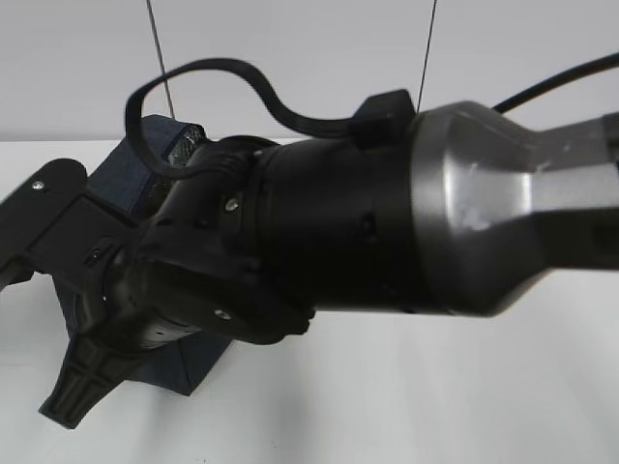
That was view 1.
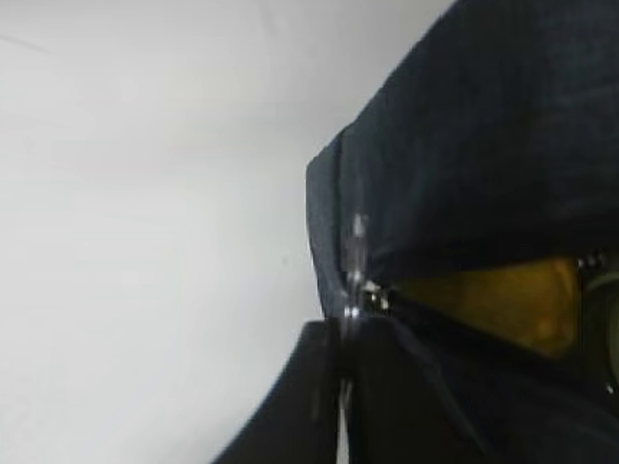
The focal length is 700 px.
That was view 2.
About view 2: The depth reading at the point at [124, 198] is 28.2 cm.
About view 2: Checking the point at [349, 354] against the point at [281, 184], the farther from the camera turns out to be the point at [281, 184].
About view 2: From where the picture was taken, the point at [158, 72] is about 29.9 cm away.
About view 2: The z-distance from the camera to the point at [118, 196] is 28.2 cm.
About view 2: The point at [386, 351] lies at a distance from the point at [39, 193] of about 21.2 cm.
